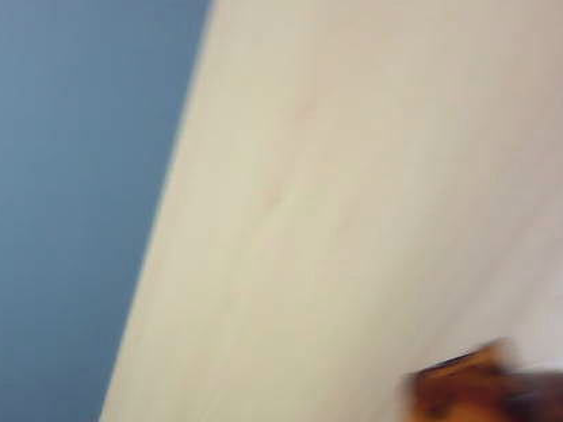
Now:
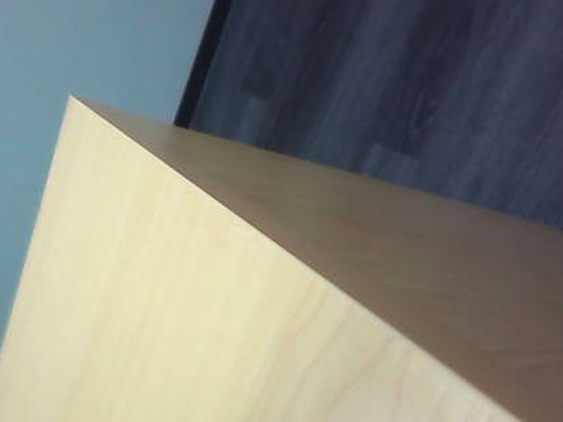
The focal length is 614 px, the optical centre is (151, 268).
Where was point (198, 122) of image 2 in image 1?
out of view
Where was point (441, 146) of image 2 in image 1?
out of view
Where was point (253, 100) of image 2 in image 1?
out of view
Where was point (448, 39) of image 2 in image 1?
out of view
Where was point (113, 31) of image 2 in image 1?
out of view
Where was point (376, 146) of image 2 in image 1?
out of view
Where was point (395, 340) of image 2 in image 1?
out of view
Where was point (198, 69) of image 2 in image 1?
out of view
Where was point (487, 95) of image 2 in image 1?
out of view
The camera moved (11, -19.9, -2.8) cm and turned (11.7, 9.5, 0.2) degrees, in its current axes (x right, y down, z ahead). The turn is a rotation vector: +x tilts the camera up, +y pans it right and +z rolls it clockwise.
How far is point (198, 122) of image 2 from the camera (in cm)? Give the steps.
In image 1: out of view, so can't triangulate
Estimated depth ≈ 175.3 cm
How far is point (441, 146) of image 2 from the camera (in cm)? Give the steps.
In image 1: out of view, so can't triangulate
Estimated depth ≈ 109.1 cm
